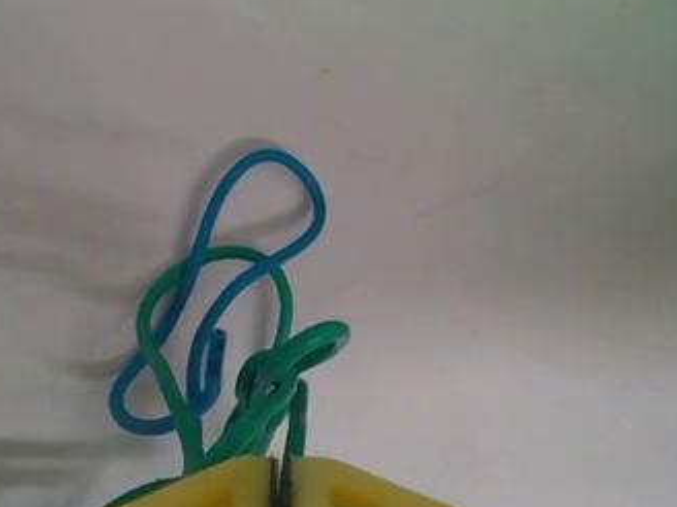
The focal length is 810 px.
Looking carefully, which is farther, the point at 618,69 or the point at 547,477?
the point at 618,69

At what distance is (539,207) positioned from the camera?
0.231 metres

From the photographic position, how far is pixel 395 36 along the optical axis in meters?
0.209

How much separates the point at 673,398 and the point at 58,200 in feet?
0.621

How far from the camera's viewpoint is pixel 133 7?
0.563 ft

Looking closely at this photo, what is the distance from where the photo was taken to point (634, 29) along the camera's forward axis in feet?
0.852

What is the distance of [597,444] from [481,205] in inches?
2.96

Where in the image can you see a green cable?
[265, 394]

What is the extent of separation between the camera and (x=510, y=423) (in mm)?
219

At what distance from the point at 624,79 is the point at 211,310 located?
0.155m

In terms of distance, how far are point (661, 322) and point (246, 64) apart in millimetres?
150

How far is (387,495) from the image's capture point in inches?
3.25

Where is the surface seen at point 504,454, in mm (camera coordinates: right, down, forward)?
(42, 51, 217)

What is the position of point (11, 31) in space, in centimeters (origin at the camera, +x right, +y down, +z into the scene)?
(-6.7, -4.5, 15.7)

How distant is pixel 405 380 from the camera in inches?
7.97

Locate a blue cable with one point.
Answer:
[207, 233]

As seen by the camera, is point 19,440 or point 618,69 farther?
point 618,69

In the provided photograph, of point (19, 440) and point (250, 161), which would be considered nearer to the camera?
point (19, 440)

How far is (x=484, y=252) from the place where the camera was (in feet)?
0.718
